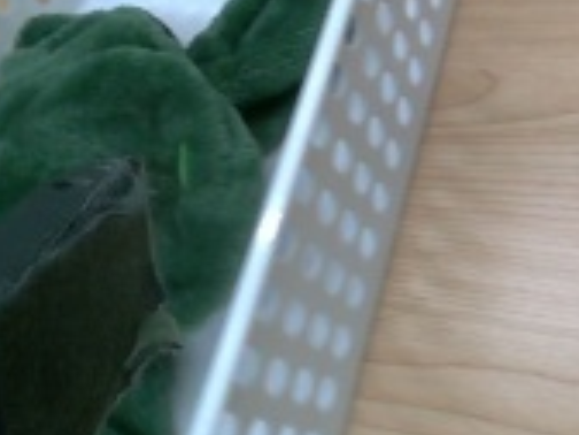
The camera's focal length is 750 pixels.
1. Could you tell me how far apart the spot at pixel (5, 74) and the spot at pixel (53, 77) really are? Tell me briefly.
roughly 1.3 inches
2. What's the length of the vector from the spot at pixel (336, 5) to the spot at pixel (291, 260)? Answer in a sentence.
It comes to 2.6 inches.
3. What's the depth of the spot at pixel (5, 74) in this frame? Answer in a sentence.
It's about 11.2 inches away.
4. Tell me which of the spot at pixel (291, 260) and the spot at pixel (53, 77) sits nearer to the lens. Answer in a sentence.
The spot at pixel (291, 260) is nearer the lens.
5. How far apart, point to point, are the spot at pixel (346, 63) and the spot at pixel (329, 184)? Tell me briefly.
Close to 1.3 inches.
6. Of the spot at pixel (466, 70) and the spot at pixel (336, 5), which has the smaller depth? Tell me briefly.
The spot at pixel (336, 5).
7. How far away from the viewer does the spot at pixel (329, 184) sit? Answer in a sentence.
That's 7.8 inches.
